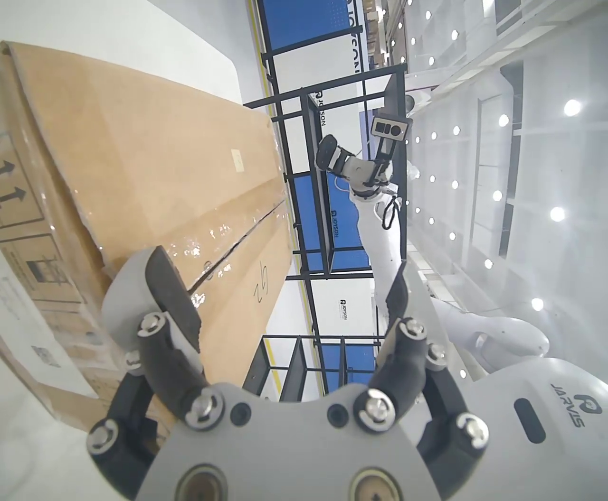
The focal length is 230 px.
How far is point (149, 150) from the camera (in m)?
0.115
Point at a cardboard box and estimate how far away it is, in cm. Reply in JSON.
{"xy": [117, 161], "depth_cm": 9.6}
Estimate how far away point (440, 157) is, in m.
5.333
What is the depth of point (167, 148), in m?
0.127
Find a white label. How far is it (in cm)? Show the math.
Position in the image: (237, 159)
Edges: (235, 149), (240, 171)
Apparent span = sqrt((240 - 235)^2 + (171 - 149)^2) = 23 px
Real span ≈ 2.1 cm
Distance = focal length * real span / apparent span = 230 * 2.1 / 23 = 21.0 cm
